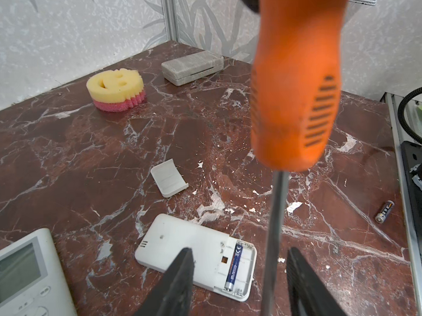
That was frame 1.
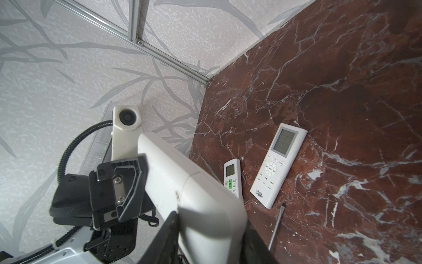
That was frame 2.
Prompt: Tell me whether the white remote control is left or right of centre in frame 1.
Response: Left.

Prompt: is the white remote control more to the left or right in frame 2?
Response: Right.

